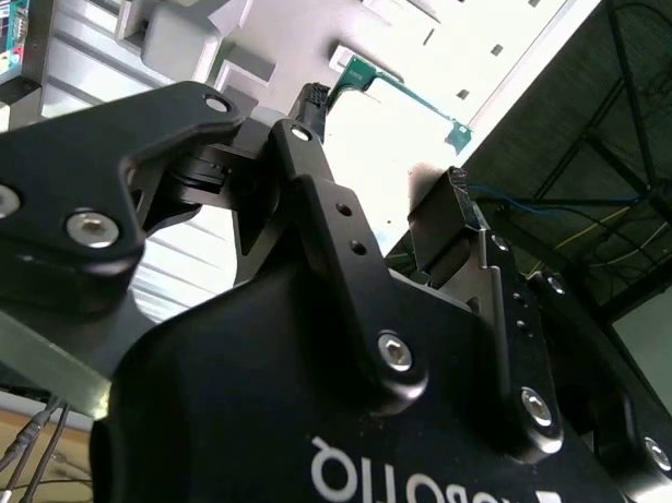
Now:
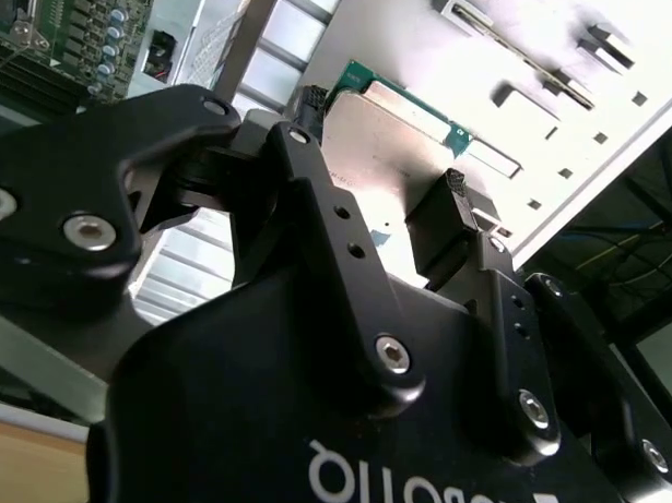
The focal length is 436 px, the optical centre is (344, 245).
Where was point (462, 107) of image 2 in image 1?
[326, 3]
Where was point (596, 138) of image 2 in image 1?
[490, 45]
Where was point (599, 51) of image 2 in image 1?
out of view
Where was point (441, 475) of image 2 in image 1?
on the gripper
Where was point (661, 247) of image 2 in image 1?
[643, 225]
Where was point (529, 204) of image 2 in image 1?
hidden
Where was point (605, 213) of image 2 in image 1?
[584, 188]
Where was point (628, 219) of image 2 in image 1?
[608, 195]
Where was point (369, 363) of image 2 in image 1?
on the gripper
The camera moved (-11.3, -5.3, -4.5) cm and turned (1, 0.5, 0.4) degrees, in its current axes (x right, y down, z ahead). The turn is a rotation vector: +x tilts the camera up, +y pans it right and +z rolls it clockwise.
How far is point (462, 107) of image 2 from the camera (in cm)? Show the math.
Match in image 1: (326, 3)
Lens distortion: small
Without the rotation = (326, 3) rotated by (-1, -0.5, -0.4) degrees = (321, 13)
Parallax in x = 321 - 462 = -141 px
Pixels from centre = 321 - 344 = -23 px
Depth = (focal length * move right - pixels from centre * move ahead) / parallax = (436 * (-11.3) - (-23) * (-4.5)) / (-141) = (-4926.8 - 103.5) / (-141) = -5030.3 / (-141) = 35.7 cm
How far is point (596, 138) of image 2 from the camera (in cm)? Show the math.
Match in image 1: (490, 45)
Lens distortion: small
Without the rotation = (490, 45) rotated by (-1, -0.5, -0.4) degrees = (483, 54)
Parallax in x = 483 - 596 = -113 px
Pixels from centre = 483 - 344 = 139 px
Depth = (focal length * move right - pixels from centre * move ahead) / parallax = (436 * (-11.3) - 139 * (-4.5)) / (-113) = (-4926.8 - (-625.5)) / (-113) = -4301.3 / (-113) = 38.1 cm
